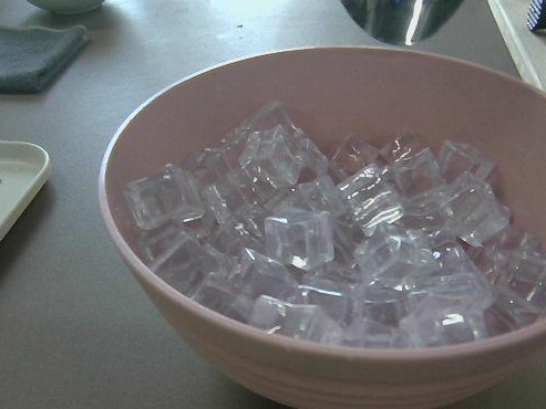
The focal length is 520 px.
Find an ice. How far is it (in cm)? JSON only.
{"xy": [298, 234], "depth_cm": 22.0}
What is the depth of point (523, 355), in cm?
15.0
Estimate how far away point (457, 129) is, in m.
0.262
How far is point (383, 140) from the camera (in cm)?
28.1
